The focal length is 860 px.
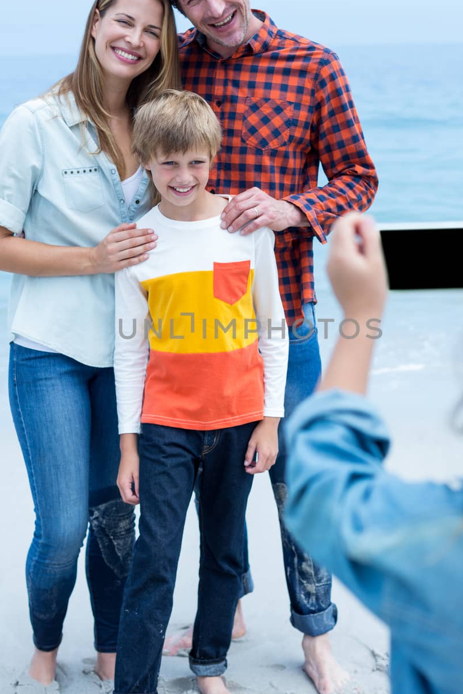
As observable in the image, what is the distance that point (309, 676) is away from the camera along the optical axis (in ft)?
7.11

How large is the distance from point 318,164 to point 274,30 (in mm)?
350

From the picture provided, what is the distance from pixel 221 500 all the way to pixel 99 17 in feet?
3.66

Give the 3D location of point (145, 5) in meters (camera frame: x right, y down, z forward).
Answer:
(-0.19, -0.76, 1.91)

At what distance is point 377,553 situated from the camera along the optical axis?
0.72 m

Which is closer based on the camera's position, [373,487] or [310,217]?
[373,487]

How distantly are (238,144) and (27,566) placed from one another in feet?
3.65

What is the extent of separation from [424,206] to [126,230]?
30.5 feet

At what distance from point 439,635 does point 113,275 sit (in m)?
1.39

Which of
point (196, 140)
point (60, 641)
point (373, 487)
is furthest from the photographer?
point (60, 641)

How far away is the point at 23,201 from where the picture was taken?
1893 mm

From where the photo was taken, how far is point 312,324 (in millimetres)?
2154

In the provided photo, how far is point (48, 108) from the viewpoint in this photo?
188 centimetres

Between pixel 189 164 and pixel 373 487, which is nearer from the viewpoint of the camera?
pixel 373 487

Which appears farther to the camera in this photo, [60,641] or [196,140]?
[60,641]

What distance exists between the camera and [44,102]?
1.89 metres

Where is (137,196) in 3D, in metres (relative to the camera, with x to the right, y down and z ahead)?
(-0.21, -0.34, 1.95)

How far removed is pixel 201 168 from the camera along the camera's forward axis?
6.00 ft

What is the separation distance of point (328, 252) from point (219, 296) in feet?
3.05

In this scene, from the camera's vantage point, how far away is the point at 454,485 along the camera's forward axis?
2.52 feet

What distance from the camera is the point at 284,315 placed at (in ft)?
6.51

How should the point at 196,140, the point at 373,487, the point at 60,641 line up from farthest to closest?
the point at 60,641 → the point at 196,140 → the point at 373,487

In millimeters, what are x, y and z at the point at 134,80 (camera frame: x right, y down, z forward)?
(-228, -627, 2015)
